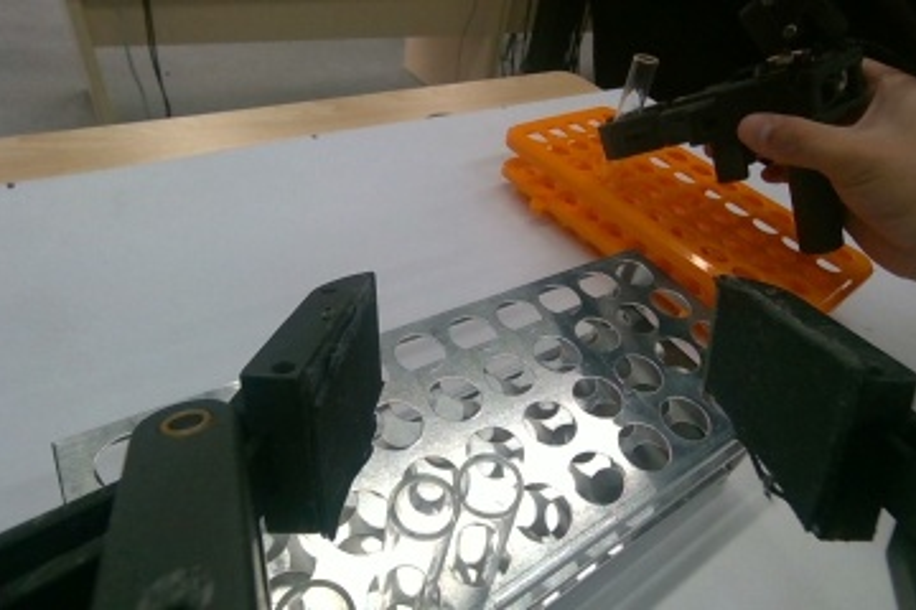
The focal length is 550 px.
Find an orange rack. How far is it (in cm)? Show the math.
Pixel: (647, 204)
Edge pixels: (510, 130), (835, 304)
Span in pixels = √((835 - 510)² + (304 - 130)²) = 369 px
Physical span ≈ 24.3 cm
Distance from the camera = focal length · physical span / span in pixels = 550 · 24.3 / 369 = 36.2 cm
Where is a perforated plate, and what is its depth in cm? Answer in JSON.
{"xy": [545, 374], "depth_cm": 20.3}
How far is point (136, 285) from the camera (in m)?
0.298
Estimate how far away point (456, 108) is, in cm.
58.2
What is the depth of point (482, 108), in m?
0.593
